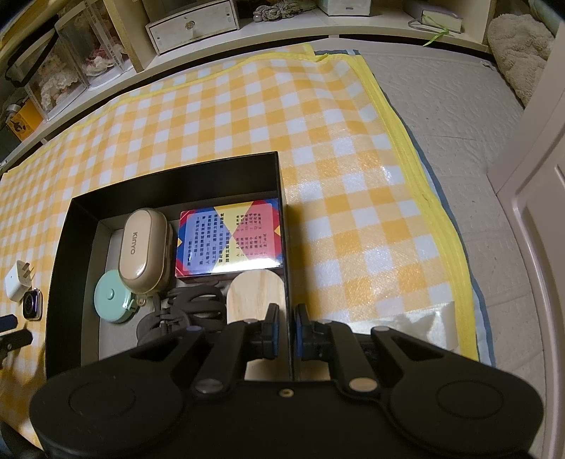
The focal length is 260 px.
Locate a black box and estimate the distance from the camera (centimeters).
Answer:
(169,176), 18.1 centimeters

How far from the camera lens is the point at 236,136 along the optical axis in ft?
0.858

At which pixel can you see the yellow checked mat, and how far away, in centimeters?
(317, 123), 24.7 centimeters

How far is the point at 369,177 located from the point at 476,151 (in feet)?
0.589

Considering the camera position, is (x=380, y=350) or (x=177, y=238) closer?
(x=380, y=350)

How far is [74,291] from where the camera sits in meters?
0.175

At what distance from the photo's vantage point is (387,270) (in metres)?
0.183

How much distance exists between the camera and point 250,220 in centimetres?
20.6

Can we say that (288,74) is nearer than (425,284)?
No

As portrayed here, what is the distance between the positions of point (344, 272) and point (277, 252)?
0.051m

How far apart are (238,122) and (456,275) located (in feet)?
0.850

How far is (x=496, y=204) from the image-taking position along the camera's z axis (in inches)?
9.14

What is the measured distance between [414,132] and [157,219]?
0.942ft

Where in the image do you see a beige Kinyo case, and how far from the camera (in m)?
[142, 247], 0.186 m

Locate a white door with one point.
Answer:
(536,197)

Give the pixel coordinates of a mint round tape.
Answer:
(111, 296)

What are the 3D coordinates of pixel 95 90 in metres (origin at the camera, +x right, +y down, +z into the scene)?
(-0.418, -0.337, 0.380)

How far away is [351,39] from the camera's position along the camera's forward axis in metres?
0.354

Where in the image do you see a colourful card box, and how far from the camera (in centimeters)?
(230, 240), 20.1 centimeters

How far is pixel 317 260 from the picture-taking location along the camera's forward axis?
202 mm

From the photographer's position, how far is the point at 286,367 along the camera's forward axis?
143 mm

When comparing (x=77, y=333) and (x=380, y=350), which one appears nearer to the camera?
(x=380, y=350)

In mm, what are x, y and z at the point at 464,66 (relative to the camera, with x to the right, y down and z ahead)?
(323, -330, 320)
